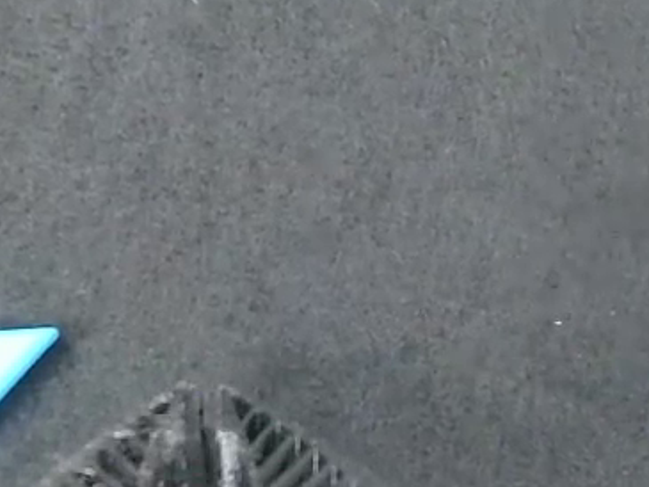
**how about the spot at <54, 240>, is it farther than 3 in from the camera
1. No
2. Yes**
2. Yes

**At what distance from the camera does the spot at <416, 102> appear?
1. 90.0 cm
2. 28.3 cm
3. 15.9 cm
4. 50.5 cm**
3. 15.9 cm

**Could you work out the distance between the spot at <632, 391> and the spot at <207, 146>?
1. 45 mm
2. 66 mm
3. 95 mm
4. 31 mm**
3. 95 mm

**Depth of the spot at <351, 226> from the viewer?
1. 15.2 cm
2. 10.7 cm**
1. 15.2 cm

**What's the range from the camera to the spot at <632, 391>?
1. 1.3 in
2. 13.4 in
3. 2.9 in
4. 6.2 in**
4. 6.2 in

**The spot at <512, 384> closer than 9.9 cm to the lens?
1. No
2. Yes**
1. No

